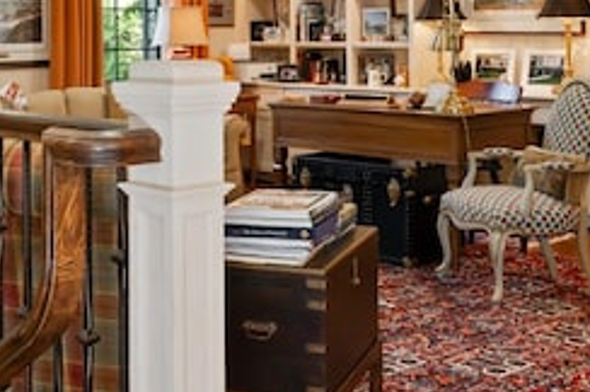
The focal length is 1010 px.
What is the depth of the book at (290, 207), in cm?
273.4
